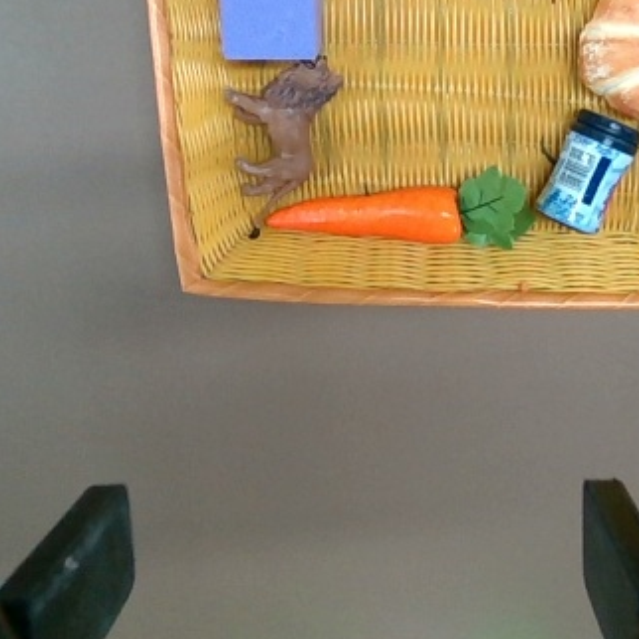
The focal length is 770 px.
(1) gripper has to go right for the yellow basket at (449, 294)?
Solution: Yes.
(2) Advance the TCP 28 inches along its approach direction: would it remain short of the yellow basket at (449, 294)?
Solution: No.
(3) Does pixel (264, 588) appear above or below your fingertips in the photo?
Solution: Below.
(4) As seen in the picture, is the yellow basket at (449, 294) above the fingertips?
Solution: Yes.
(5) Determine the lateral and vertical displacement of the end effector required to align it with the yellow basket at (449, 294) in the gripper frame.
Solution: 1.6 inches to the right and 1.5 inches down.
